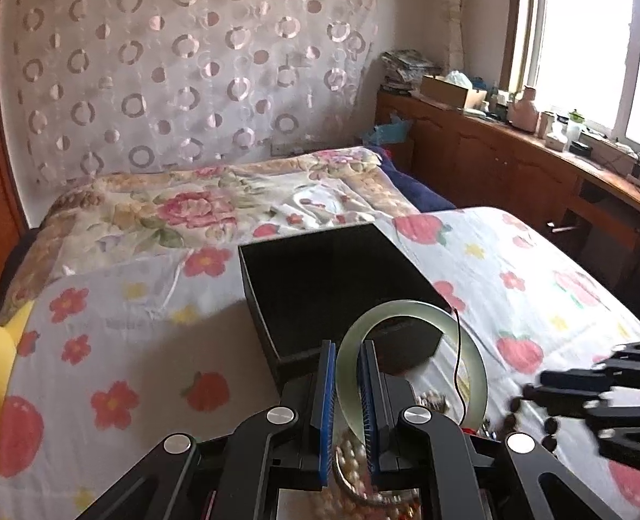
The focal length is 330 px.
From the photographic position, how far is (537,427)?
19.0cm

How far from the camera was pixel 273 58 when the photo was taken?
1740 millimetres

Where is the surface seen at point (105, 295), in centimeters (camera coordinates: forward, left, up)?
(29.9, 22.8, -3.5)

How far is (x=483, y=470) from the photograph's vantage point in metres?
0.060

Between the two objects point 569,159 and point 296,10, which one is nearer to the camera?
point 569,159

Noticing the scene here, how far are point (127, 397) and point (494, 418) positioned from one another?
0.278 meters

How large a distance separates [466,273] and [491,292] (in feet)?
0.123

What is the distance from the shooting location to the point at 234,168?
1.303 m

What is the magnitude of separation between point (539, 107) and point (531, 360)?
1.686 meters

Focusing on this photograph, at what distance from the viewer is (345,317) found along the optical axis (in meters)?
0.288

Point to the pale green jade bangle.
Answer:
[411,370]

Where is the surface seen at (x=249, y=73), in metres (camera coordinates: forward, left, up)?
(1.745, 0.437, 1.113)

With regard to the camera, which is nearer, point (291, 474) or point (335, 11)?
point (291, 474)

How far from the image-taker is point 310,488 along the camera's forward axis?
6.5 cm

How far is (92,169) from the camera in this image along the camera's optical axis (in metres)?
1.640

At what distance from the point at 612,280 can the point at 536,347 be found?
4.579 ft

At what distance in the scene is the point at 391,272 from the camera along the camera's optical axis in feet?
0.949

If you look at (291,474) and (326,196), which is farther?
(326,196)
